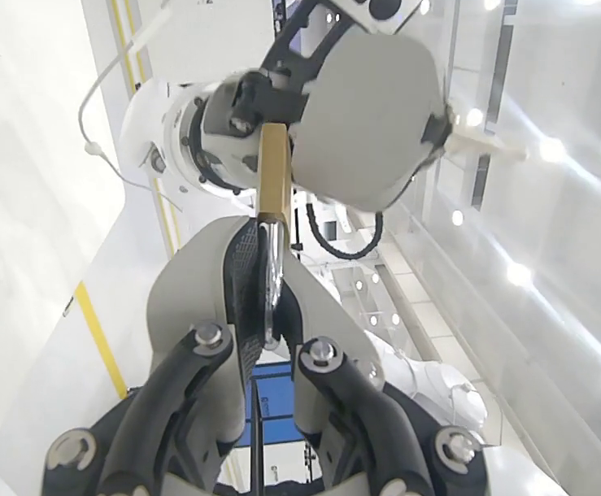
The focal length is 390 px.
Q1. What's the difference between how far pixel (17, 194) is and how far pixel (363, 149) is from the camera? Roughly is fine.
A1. 24 cm.

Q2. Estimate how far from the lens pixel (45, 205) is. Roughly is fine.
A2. 43 cm.

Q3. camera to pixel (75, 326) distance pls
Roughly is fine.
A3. 188 cm.

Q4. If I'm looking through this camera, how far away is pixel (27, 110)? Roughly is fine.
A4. 40 cm.

